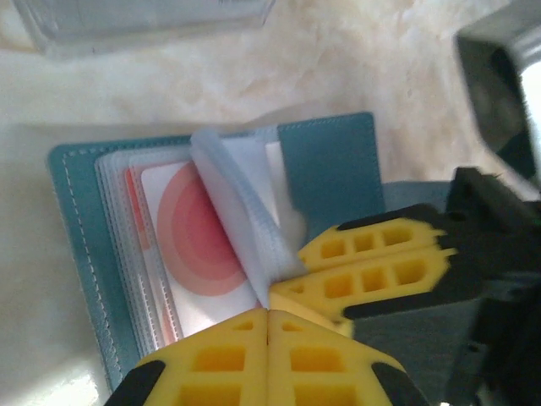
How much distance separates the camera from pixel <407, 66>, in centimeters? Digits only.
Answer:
26.2
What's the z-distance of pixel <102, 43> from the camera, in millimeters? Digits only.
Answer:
122
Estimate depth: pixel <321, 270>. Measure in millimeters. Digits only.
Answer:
122
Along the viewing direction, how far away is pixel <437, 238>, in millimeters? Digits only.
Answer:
111
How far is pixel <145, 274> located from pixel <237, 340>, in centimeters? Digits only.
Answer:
5.3
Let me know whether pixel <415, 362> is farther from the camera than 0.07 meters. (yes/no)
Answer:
Yes.
